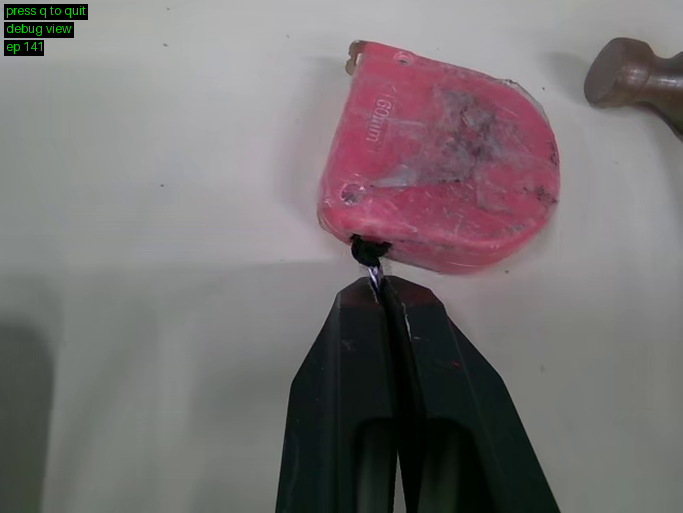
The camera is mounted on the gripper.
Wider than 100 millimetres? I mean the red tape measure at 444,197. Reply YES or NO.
NO
